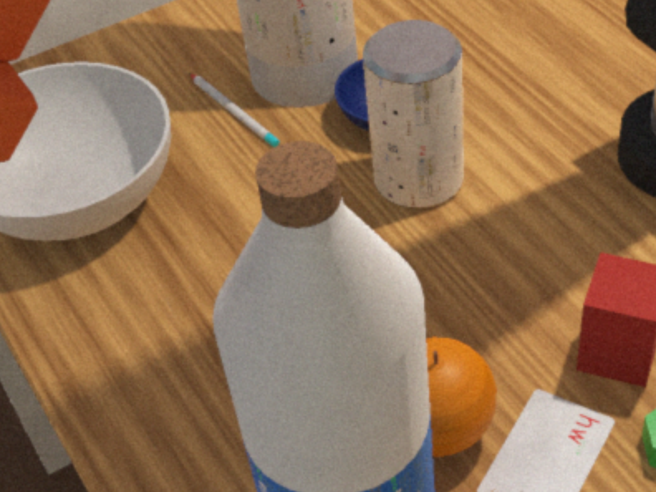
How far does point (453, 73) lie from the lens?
2.553 feet

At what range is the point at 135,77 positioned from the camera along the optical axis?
0.893 meters

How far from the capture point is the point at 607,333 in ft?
2.317

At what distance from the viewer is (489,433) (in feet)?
2.352

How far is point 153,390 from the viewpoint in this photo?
766 mm

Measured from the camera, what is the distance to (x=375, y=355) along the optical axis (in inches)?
18.27

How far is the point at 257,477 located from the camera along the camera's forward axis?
1.790 ft

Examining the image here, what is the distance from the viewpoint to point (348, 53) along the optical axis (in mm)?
935

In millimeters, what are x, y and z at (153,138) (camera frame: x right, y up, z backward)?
(-129, 79, -896)
